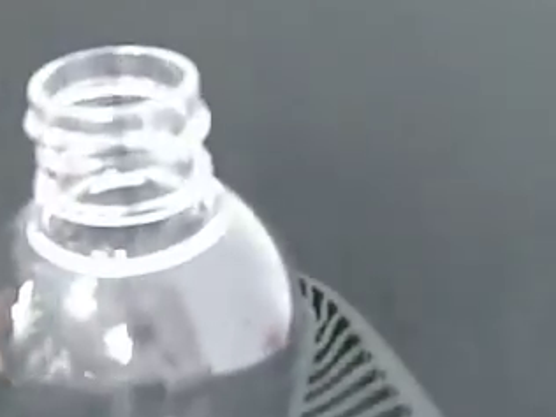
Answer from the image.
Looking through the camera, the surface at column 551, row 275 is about 23.6 cm away.
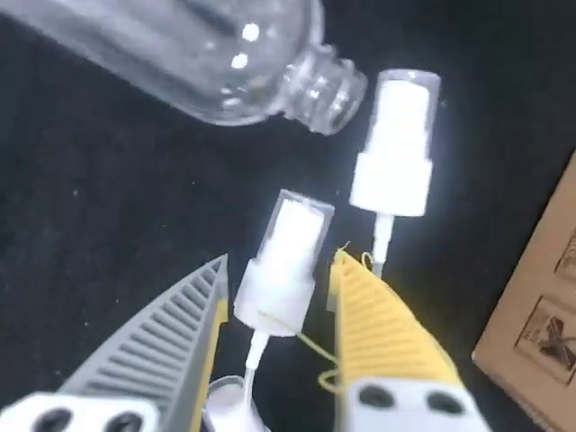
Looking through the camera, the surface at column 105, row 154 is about 12.1 cm away.
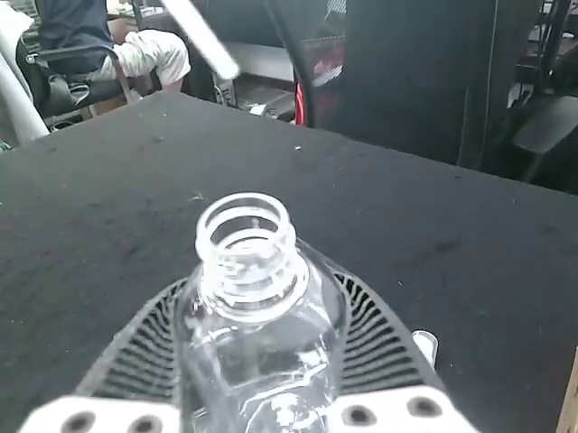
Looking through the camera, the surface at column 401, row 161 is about 44.9 cm away.
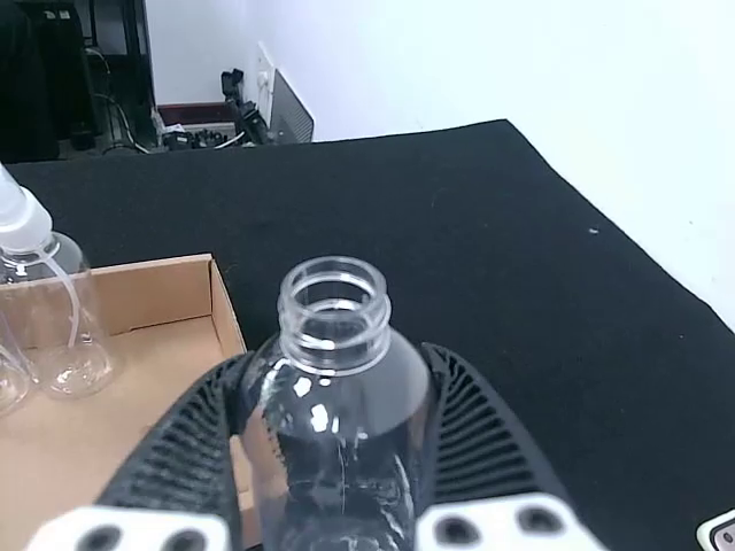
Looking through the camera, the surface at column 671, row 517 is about 28.6 cm away.
